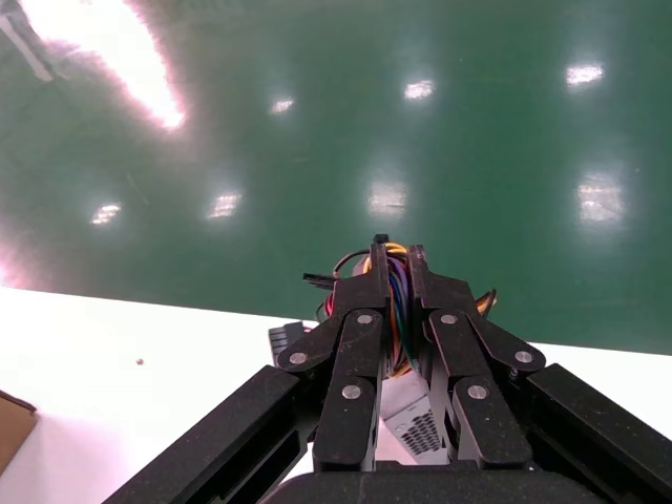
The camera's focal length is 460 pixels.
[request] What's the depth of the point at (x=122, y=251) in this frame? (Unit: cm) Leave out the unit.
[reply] 187.1
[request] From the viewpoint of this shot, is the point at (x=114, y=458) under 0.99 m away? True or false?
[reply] True
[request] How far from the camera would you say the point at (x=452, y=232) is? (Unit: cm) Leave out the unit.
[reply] 148.7
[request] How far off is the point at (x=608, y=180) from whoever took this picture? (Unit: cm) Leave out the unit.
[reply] 145.2
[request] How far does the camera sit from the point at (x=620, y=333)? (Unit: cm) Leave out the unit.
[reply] 113.6
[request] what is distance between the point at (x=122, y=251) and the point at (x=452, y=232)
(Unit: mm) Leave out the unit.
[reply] 1288
